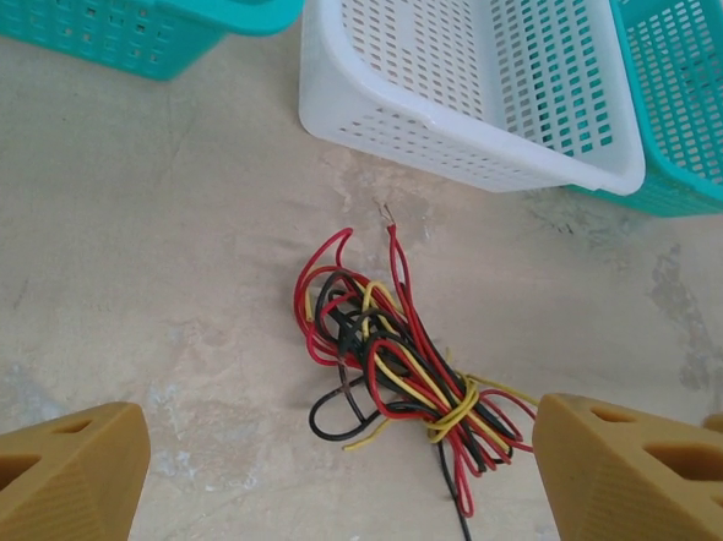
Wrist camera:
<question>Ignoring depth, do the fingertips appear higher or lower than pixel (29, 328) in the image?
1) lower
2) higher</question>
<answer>1</answer>
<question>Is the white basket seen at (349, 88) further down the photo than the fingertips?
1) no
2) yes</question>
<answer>1</answer>
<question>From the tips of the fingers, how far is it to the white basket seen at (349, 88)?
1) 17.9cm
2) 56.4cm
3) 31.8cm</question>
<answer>1</answer>
